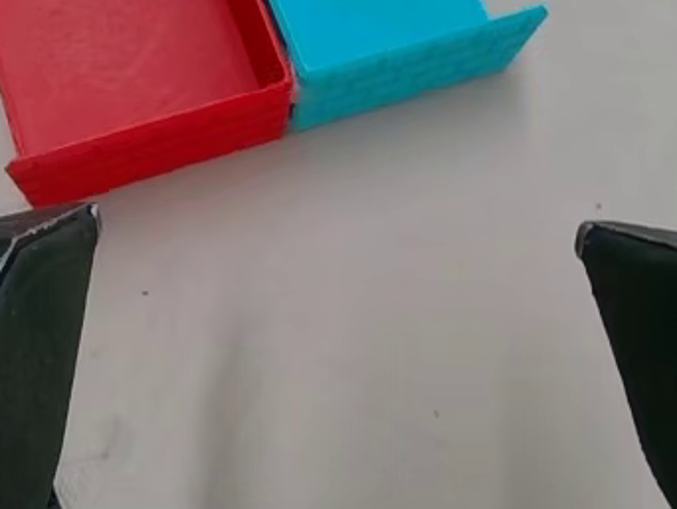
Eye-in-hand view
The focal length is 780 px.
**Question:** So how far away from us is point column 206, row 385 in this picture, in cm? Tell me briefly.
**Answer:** The camera is separated from point column 206, row 385 by 20 cm.

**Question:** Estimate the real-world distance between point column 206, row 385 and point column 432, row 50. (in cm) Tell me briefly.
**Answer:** Point column 206, row 385 and point column 432, row 50 are 11 cm apart.

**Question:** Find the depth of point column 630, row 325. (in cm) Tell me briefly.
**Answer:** In this image, the depth of point column 630, row 325 is roughly 9 cm.

